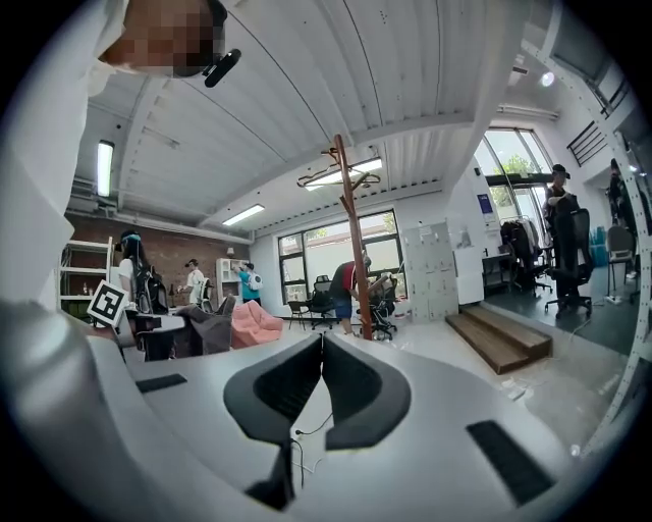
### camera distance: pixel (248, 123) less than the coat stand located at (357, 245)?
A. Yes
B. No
B.

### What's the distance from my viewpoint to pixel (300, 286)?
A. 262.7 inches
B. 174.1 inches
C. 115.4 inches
B.

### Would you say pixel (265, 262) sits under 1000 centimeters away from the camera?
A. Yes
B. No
A.

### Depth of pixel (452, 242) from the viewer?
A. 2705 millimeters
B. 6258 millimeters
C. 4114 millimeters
A.

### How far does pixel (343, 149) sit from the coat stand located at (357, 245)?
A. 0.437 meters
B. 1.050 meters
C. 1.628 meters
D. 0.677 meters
A.

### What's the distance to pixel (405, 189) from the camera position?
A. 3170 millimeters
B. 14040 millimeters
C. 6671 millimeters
A.

